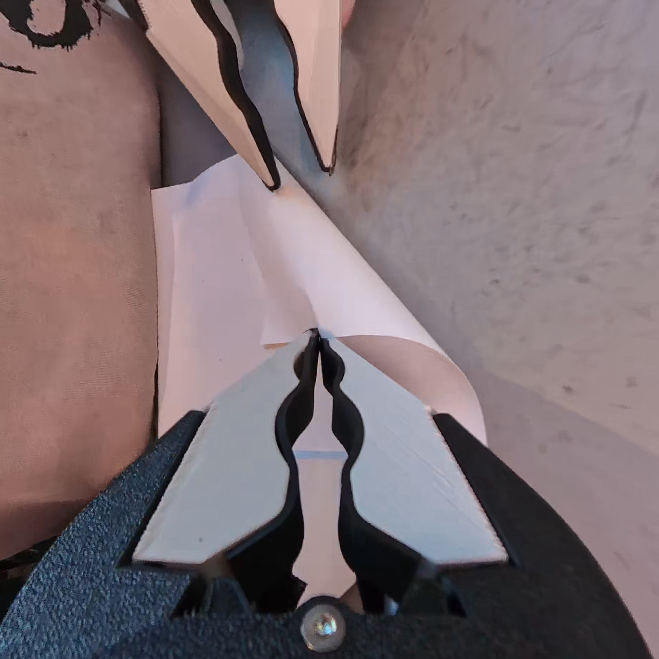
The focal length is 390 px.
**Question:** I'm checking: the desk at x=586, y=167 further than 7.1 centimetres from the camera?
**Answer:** Yes.

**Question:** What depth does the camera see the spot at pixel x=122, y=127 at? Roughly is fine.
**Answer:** Approx. 26 centimetres.

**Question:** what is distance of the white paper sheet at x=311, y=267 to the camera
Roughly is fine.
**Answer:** Approx. 18 centimetres.

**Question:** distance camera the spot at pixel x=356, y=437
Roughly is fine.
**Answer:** Approx. 9 centimetres.

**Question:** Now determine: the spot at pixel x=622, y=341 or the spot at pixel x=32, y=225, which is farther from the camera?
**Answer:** The spot at pixel x=32, y=225.

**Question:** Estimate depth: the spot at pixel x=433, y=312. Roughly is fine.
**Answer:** Approx. 14 centimetres.

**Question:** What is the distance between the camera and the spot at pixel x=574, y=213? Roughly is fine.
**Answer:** Approx. 12 centimetres.

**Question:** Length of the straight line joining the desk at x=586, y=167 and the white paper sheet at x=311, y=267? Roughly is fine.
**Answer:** Approx. 10 centimetres.

